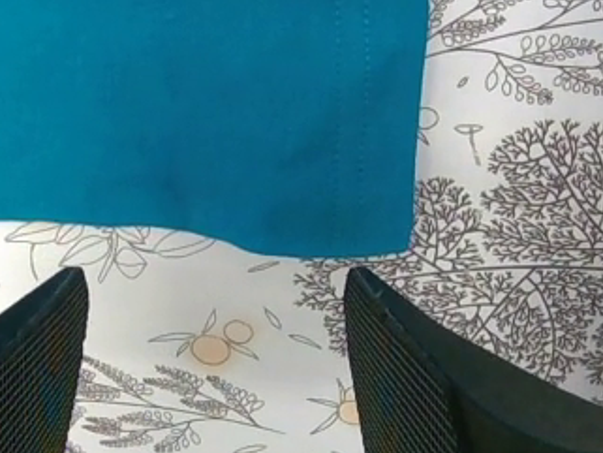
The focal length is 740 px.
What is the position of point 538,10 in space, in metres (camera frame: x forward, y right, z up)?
(0.175, 0.054, 0.050)

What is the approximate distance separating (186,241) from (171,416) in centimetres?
6.2

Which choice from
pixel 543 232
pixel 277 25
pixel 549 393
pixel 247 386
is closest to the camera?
pixel 549 393

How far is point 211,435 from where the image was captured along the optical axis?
0.23m

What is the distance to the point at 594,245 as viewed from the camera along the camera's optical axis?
7.86 inches

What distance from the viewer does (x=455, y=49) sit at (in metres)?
0.18

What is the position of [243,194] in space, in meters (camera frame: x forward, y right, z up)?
(0.195, -0.016, 0.009)

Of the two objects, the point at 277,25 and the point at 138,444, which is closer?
the point at 277,25

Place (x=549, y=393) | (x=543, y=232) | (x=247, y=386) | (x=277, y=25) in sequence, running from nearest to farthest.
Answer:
1. (x=549, y=393)
2. (x=277, y=25)
3. (x=543, y=232)
4. (x=247, y=386)

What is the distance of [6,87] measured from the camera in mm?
188

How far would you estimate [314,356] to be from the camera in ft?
0.72

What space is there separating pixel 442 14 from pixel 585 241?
0.07 m

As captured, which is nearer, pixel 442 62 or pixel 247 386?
pixel 442 62

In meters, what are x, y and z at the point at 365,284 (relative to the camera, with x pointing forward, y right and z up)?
(0.138, 0.011, -0.011)

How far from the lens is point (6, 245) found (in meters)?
0.21

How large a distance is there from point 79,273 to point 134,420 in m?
0.11

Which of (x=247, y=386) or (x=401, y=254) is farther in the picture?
(x=247, y=386)

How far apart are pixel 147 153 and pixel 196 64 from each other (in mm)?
28

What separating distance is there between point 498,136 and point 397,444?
101mm

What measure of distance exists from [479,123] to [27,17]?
0.12 m

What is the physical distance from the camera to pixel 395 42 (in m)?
0.18

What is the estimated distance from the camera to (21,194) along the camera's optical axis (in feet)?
0.66

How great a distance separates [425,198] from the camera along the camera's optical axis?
0.20m
